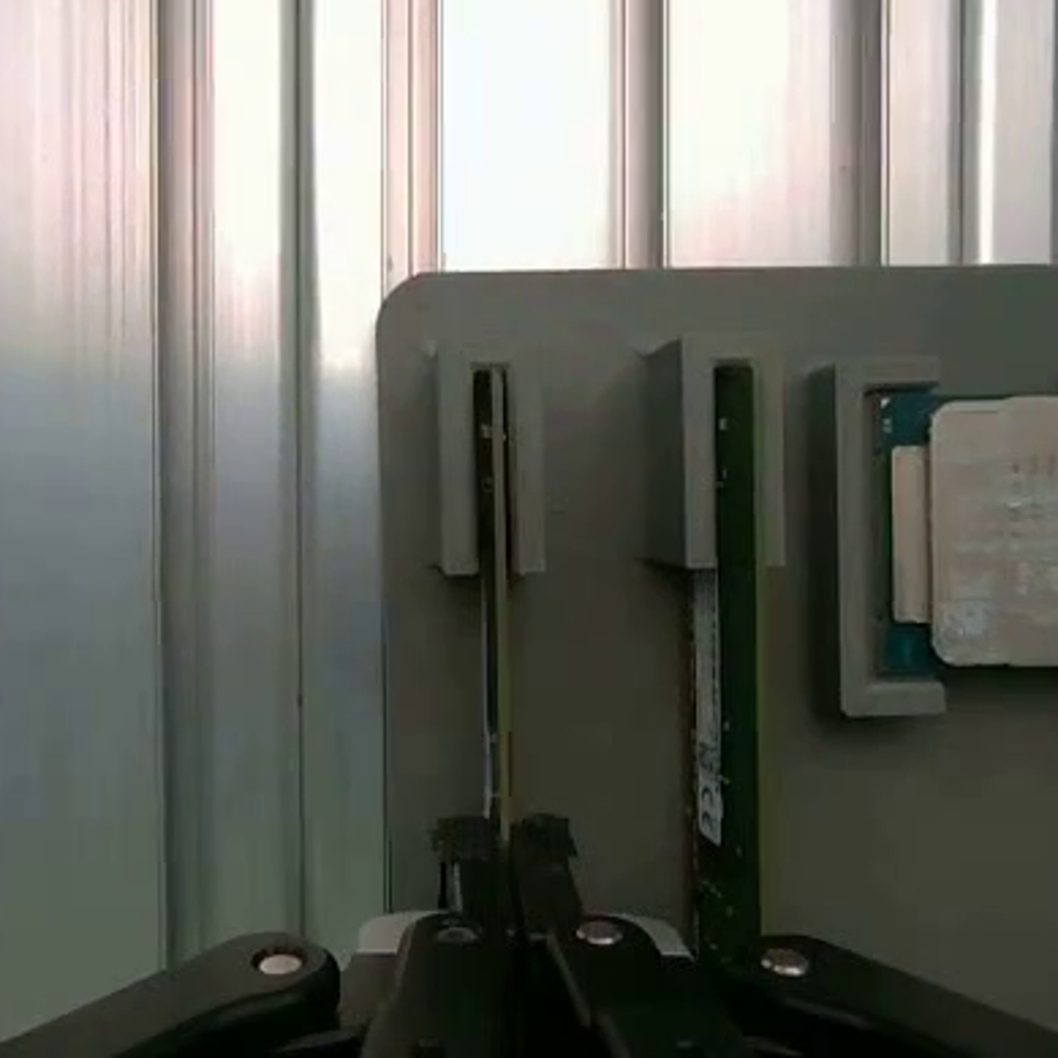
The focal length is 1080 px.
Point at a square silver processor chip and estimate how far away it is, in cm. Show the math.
Location: (1045, 485)
Endpoints: (1045, 398), (1045, 664)
Apparent size = 664 - 398 = 266 px
Physical size: about 4.3 cm
Distance from the camera = focal length * physical size / apparent size = 1080 * 4.3 / 266 = 17.5 cm
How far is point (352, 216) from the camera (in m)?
0.186
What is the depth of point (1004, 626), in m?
0.171
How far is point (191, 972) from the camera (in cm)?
9.9
